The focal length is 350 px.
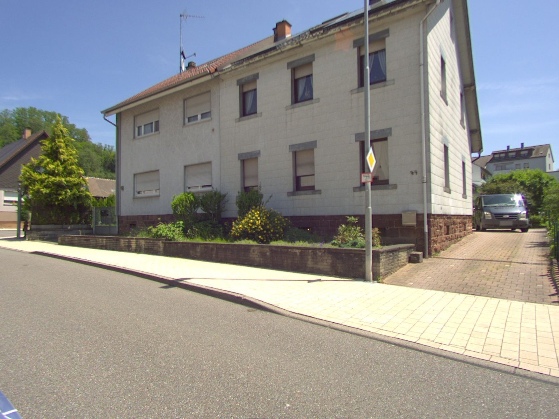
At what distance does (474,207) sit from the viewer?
17.6 metres

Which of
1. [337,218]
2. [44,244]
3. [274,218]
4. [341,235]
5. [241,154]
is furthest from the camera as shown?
[44,244]

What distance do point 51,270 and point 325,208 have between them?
841 cm

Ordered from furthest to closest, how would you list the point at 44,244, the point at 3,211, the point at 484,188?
the point at 3,211 > the point at 484,188 > the point at 44,244

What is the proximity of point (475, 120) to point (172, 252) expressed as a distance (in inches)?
604

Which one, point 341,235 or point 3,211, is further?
point 3,211

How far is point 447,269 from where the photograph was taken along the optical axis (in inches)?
331

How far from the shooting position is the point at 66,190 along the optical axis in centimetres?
1897

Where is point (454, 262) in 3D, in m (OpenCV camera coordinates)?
(4.49, 1.32, 9.30)

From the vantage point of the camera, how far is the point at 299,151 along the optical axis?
41.6 feet

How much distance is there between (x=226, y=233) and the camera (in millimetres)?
12767

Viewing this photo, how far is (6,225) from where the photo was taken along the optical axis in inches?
1153

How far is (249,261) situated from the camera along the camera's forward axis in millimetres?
9463

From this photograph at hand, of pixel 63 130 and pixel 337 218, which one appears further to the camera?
pixel 63 130

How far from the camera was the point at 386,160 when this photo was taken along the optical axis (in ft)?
37.3

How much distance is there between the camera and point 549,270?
789 centimetres

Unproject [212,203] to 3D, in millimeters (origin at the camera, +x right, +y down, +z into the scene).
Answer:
(-2656, -223, 13552)

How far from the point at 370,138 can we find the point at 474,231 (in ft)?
32.7

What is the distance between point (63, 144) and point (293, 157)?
15.0 metres

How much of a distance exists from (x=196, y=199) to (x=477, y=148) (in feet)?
47.1

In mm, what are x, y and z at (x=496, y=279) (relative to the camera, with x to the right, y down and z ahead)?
(4429, 1400, 7418)

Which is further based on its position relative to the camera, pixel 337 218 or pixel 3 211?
pixel 3 211

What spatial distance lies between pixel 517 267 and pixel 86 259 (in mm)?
11859
